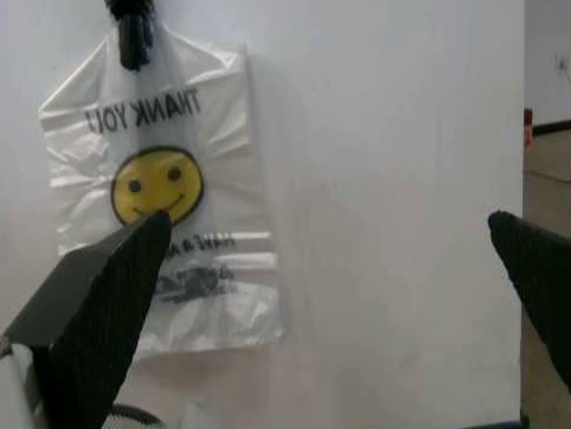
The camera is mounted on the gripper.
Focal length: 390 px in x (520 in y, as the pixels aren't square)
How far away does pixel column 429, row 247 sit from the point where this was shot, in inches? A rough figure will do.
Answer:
Its depth is about 23 in.
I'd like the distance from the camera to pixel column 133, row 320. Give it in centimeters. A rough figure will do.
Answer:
9 cm.
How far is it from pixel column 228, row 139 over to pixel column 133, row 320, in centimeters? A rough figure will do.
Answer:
That's roughly 43 cm.
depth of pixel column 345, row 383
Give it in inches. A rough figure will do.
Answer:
25 in from the camera.
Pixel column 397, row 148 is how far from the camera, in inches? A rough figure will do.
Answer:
Roughly 22 in from the viewpoint.
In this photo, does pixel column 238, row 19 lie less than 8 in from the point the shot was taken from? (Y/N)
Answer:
N
